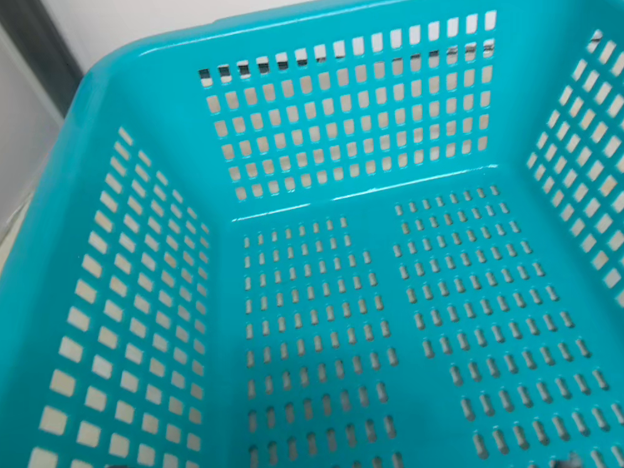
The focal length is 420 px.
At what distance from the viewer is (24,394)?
0.12 metres

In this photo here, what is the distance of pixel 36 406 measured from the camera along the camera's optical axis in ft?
0.40

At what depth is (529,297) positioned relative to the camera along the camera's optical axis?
21.1 cm

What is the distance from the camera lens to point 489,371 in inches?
7.52

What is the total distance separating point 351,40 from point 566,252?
15.9 cm

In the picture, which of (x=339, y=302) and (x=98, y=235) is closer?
(x=98, y=235)

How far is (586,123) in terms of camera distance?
0.21 meters

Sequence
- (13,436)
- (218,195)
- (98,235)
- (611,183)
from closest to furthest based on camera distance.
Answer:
(13,436), (98,235), (611,183), (218,195)

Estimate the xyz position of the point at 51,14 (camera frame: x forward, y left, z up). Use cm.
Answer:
(42.0, 24.4, 19.2)

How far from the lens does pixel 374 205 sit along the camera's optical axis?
0.27 metres

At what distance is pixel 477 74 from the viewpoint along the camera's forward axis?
0.24m

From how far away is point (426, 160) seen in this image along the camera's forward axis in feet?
0.88

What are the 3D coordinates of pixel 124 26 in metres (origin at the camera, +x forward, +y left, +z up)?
(0.421, 0.177, 0.185)

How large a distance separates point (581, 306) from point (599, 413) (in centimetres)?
5.0

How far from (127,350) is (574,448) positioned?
18.5cm

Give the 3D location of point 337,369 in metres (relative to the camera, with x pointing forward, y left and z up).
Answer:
(0.208, -0.013, -0.063)

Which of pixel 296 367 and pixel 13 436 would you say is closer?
pixel 13 436

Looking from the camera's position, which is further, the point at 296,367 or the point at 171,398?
the point at 296,367

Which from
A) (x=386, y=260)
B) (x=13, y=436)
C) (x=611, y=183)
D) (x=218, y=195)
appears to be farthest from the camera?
(x=218, y=195)

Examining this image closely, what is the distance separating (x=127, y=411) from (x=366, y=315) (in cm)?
11.9

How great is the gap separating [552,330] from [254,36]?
0.21m

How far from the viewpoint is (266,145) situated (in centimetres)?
25.7

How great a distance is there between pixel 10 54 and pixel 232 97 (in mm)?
291
